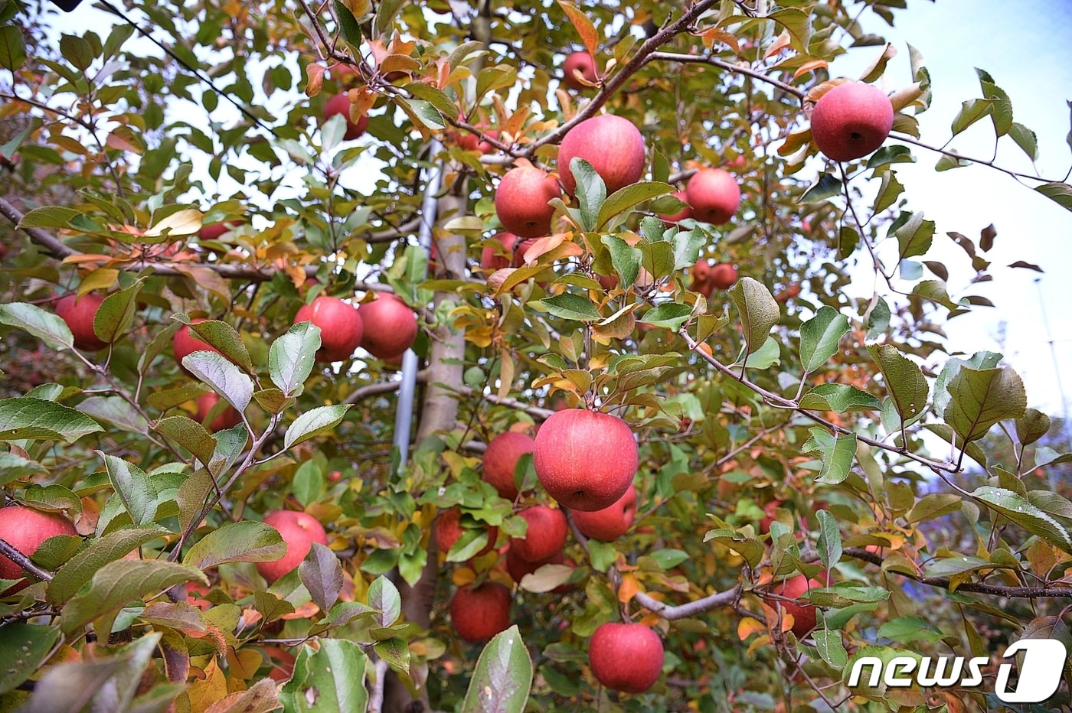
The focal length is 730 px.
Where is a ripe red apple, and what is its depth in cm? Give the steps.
Position in the image: (586, 458)
Edges: (540, 428), (629, 487)
Size in pixels = √((629 - 540)² + (487 - 428)²) = 107 px
True size ≈ 9.6 cm
Depth = focal length · true size / size in pixels = 730 · 9.6 / 107 = 65.5 cm
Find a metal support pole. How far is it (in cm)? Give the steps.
Position in the image: (410, 356)
Edges: (401, 466), (433, 138)
Size in pixels = √((433 - 401)² + (466 - 138)²) = 330 px
True size ≈ 52.0 cm
Depth = focal length · true size / size in pixels = 730 · 52.0 / 330 = 115.0 cm
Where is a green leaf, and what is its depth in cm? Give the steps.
Position in the image: (122, 591)
Edges: (60, 618), (192, 568)
Size in pixels = √((192 - 60)² + (618 - 568)²) = 141 px
True size ≈ 7.3 cm
Depth = focal length · true size / size in pixels = 730 · 7.3 / 141 = 37.8 cm
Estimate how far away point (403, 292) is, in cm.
103.5
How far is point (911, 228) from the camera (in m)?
0.769
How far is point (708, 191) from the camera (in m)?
1.027
